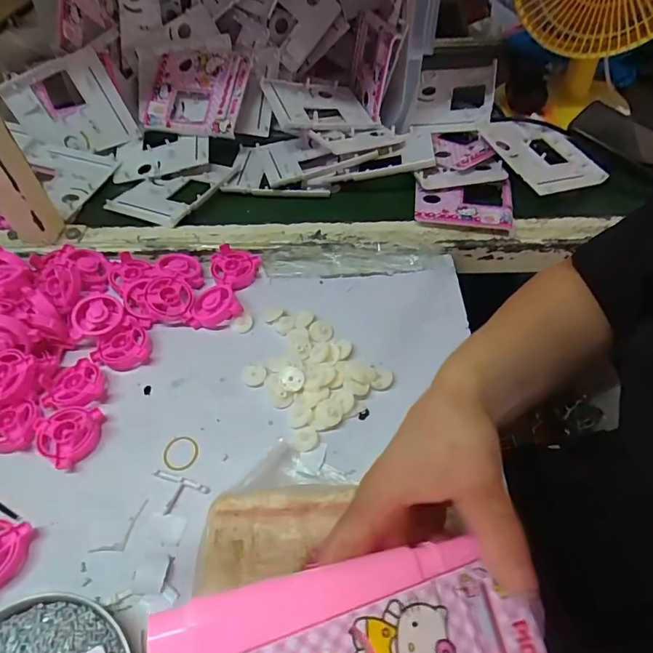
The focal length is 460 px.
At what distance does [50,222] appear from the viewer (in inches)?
21.01

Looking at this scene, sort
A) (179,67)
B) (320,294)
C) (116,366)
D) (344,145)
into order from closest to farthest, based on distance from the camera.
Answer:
(116,366)
(320,294)
(344,145)
(179,67)

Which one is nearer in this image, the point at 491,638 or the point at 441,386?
the point at 491,638

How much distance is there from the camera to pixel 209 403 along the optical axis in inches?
16.48

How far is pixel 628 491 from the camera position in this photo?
37.9 cm

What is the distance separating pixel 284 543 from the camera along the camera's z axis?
318 mm

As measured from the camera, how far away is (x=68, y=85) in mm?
623

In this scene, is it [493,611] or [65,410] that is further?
[65,410]

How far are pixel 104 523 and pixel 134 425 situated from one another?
8.3 centimetres

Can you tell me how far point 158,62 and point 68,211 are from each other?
0.270 metres

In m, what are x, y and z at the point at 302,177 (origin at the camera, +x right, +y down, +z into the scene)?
(-0.031, -0.189, 0.582)

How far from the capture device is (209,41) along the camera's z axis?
25.57 inches

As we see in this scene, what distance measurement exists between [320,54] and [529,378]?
1.981 feet

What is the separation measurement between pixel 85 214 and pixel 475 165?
0.499 meters

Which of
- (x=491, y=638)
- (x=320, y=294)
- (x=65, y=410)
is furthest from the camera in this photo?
(x=320, y=294)

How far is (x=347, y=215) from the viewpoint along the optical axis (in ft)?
2.031

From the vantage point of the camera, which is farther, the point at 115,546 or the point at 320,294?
the point at 320,294

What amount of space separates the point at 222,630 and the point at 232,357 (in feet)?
0.921

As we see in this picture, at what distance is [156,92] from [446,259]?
49.2 centimetres

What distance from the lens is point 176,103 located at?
2.208 ft

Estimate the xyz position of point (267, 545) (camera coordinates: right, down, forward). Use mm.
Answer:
(-40, 151, 319)

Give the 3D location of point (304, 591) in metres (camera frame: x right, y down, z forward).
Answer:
(-0.010, 0.116, 0.202)

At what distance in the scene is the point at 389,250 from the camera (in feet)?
1.711
